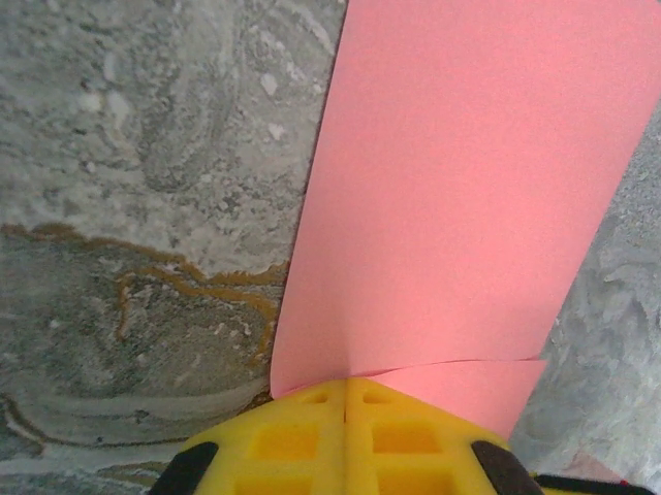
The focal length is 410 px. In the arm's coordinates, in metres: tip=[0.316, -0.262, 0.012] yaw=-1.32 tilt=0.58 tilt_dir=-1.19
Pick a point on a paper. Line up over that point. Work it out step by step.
Paper: at (485, 121)
Going straight down, the gripper lands at: (340, 399)
Error right in the image ≈ 0.036 m
Error up in the image ≈ 0.060 m
Image right, in the arm's axes = (cos(yaw), sin(yaw)) = (cos(-1.32), sin(-1.32)) = (0.248, -0.969)
Image up, in the arm's axes = (-sin(yaw), cos(yaw)) = (0.969, 0.248)
Move = error right · image right + error up · image up = 0.036 · (0.248, -0.969) + 0.060 · (0.969, 0.248) = (0.067, -0.020) m
New position = tip + move = (0.316, -0.262) + (0.067, -0.020) = (0.383, -0.282) m
Length of the move = √(0.067² + (-0.020)²) = 0.070 m
Lined up before the move (within 0.02 m)? 0.070 ≥ 0.02, so no
